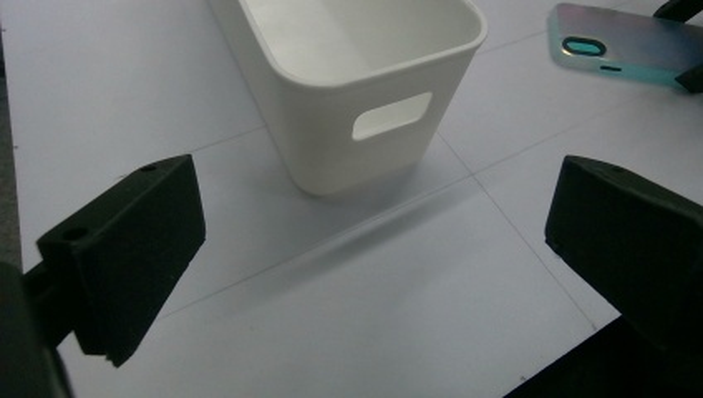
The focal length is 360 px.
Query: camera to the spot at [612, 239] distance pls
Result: Depth: 2.9 in.
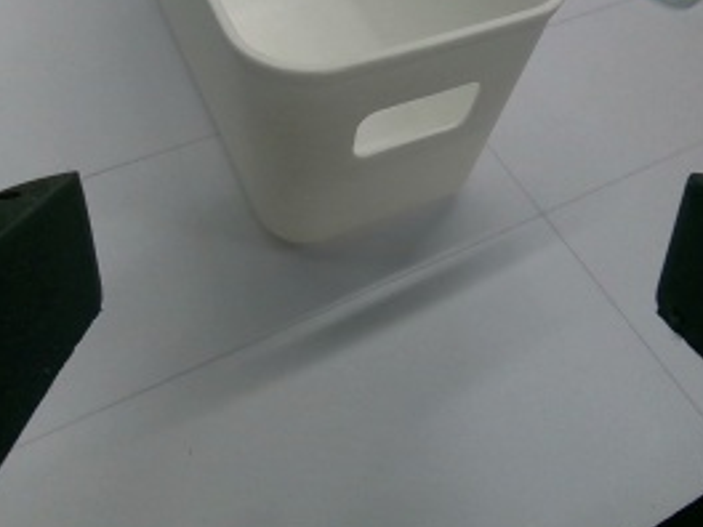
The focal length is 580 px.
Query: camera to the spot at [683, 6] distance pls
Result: Depth: 12.0 in.
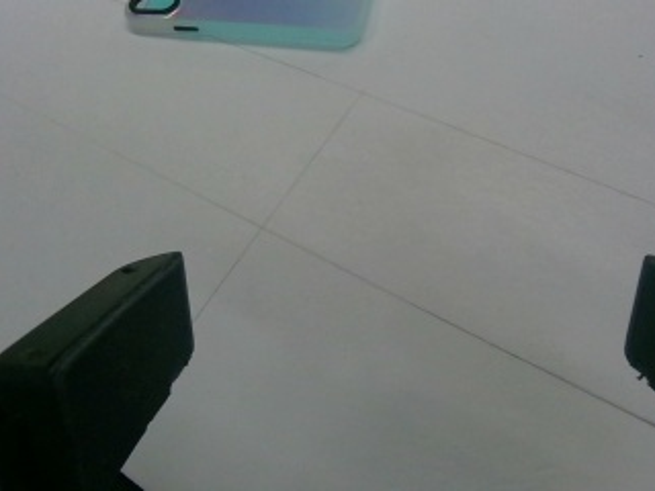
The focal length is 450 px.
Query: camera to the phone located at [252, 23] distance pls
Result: Depth: 10.1 in.
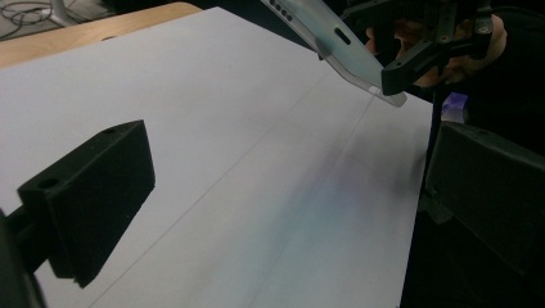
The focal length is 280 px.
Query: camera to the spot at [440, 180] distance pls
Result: Depth: 3.3 in.
